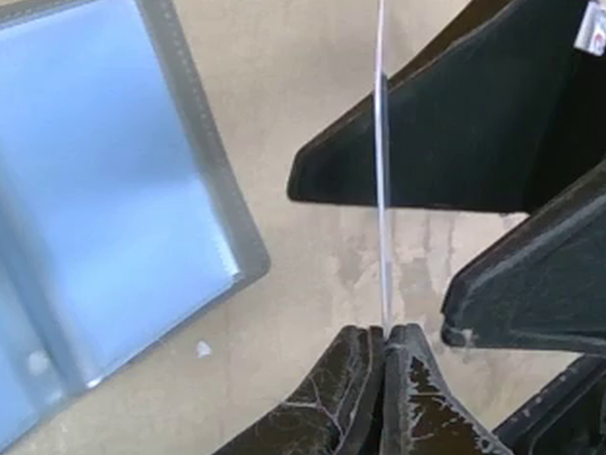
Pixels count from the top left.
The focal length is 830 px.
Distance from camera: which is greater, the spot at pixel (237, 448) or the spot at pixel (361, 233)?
the spot at pixel (361, 233)
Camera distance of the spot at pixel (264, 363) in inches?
roughly 11.7 in
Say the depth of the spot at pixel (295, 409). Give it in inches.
roughly 4.0 in
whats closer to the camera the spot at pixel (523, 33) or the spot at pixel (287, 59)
the spot at pixel (523, 33)
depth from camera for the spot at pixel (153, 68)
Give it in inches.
roughly 9.8 in
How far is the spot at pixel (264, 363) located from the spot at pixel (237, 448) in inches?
roughly 8.2 in
